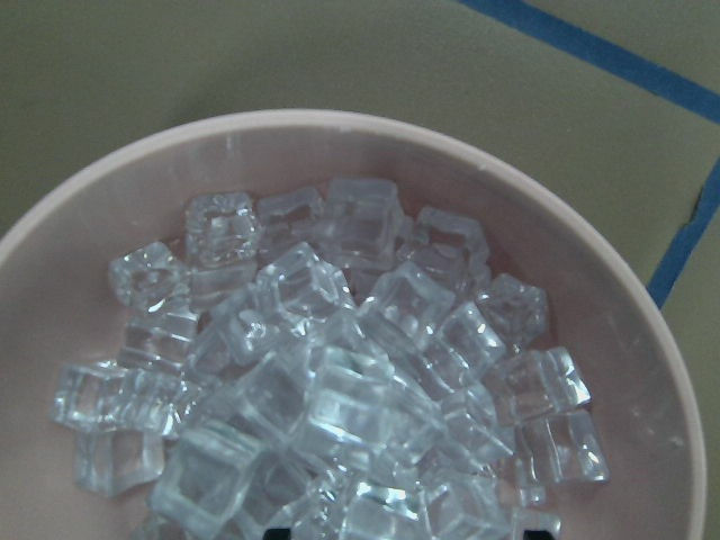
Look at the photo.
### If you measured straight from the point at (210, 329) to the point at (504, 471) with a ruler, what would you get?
approx 0.111 m

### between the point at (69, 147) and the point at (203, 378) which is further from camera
The point at (69, 147), it's more distant.

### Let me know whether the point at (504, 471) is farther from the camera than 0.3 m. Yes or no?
No

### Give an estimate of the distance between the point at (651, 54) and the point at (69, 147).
Around 0.236 m, point to point.

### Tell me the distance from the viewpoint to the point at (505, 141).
0.208 m from the camera.

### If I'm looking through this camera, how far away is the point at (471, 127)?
0.207 m or so.

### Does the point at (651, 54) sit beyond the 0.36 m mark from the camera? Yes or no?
No

